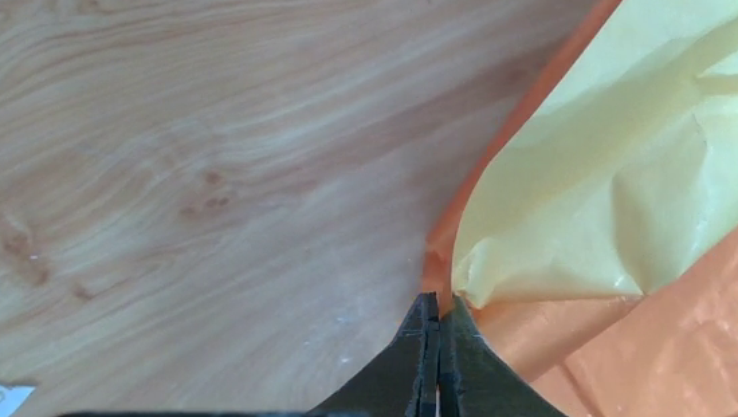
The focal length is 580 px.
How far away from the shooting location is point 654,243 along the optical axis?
17.6 cm

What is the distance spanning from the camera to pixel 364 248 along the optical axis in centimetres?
25.8

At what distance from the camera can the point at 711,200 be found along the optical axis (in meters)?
0.178

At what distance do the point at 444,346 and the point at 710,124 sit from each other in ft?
0.443

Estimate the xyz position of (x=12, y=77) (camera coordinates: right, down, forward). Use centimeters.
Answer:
(-15.4, -5.7, 27.7)

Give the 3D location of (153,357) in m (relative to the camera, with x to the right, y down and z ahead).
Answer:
(-0.095, 0.067, 0.268)

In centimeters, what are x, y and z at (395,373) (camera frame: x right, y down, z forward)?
(0.4, 2.6, 9.2)

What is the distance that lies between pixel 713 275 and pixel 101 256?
26.9cm

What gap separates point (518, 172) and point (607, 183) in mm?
28

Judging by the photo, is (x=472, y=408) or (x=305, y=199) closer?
(x=472, y=408)

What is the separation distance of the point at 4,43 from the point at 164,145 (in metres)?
0.082

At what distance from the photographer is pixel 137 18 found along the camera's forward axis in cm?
27.0

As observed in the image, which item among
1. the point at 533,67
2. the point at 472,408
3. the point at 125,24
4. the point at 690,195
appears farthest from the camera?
the point at 125,24

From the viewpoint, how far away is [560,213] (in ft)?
0.563

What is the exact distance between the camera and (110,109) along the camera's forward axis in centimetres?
27.2

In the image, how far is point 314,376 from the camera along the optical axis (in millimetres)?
260

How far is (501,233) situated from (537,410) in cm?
9.5

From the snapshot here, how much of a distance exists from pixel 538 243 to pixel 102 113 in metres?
0.202

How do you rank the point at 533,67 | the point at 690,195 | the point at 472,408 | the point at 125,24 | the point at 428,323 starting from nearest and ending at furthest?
the point at 472,408 < the point at 428,323 < the point at 690,195 < the point at 533,67 < the point at 125,24

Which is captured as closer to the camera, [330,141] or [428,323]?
[428,323]

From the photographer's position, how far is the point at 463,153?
25.3 centimetres

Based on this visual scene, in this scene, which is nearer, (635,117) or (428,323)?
(428,323)

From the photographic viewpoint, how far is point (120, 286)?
0.887 ft
